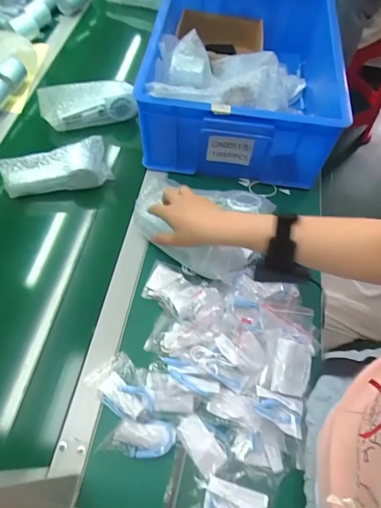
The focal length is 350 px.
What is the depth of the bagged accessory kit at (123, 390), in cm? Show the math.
Edge pixels: (103, 365), (150, 419)
Real size: about 9.9 cm
Size in the image = sqrt((150 - 103)^2 + (419 - 365)^2) = 72 px
Depth = focal length * real size / size in the image = 350 * 9.9 / 72 = 48.1 cm
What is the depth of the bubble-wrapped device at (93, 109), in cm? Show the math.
Edge pixels: (40, 112), (134, 97)
Real size: about 19.5 cm
Size in the image = sqrt((134 - 40)^2 + (112 - 97)^2) = 95 px
Depth = focal length * real size / size in the image = 350 * 19.5 / 95 = 71.8 cm
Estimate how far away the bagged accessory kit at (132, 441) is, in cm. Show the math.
Edge pixels: (104, 438), (175, 442)
Real size: about 9.0 cm
Size in the image = sqrt((175 - 104)^2 + (442 - 438)^2) = 71 px
Depth = focal length * real size / size in the image = 350 * 9.0 / 71 = 44.4 cm
